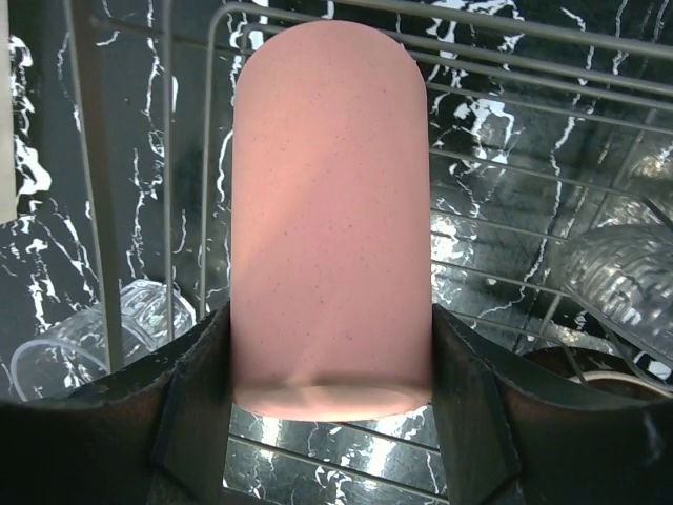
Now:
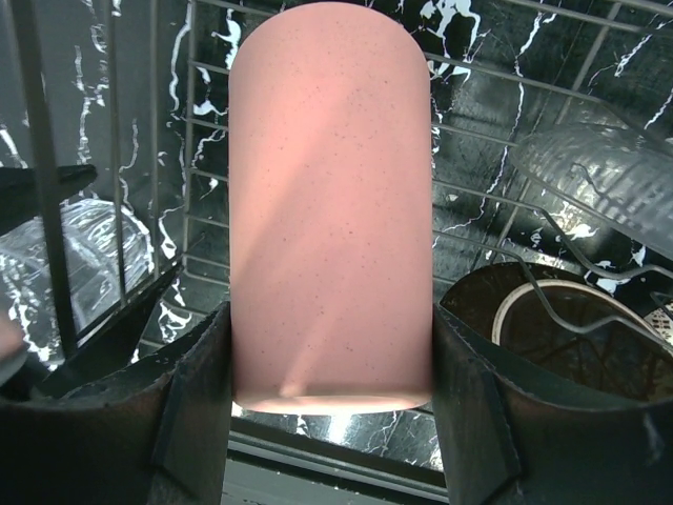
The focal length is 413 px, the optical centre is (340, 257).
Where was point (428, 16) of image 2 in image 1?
[462, 117]
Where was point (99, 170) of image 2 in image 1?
[150, 254]
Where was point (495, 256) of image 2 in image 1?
[538, 341]
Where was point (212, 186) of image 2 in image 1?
hidden
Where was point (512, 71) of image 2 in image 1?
[548, 163]
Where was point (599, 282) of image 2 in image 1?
[651, 366]
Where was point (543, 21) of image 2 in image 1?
[577, 119]
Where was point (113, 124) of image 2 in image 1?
[164, 215]
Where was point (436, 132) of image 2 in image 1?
[474, 221]
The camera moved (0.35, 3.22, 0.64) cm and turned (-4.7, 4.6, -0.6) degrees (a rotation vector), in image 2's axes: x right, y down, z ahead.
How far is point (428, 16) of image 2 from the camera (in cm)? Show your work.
Same point in image 1: (462, 117)
Lens distortion: small
Without the rotation = (462, 117) rotated by (4.7, -4.6, 0.6) degrees = (432, 83)
Disparity in y = 83 - 16 = 67 px
Pixels from centre = 83 - 257 = -174 px
Depth = (focal length * move down - pixels from centre * move ahead) / disparity = (413 * 3.22 - (-174) * 0.64) / 67 = (1329.86 - (-111.36)) / 67 = 1441.22 / 67 = 21.5 cm
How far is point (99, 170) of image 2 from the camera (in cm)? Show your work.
Same point in image 1: (150, 254)
Lens distortion: small
Without the rotation = (150, 254) rotated by (4.7, -4.6, 0.6) degrees = (107, 217)
Disparity in y = 217 - 170 = 47 px
Pixels from centre = 217 - 257 = -40 px
Depth = (focal length * move down - pixels from centre * move ahead) / disparity = (413 * 3.22 - (-40) * 0.64) / 47 = (1329.86 - (-25.6)) / 47 = 1355.46 / 47 = 28.8 cm
